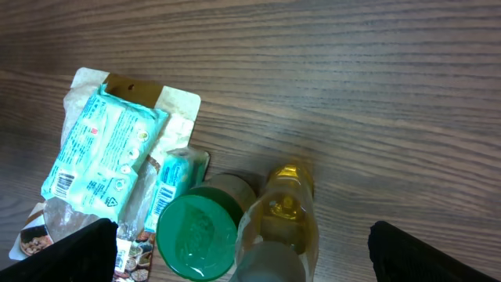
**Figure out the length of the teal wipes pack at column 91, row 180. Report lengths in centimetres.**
about 12.1 cm

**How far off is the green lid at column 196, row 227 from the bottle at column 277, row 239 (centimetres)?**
about 8.7 cm

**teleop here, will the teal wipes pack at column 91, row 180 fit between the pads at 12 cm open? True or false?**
true

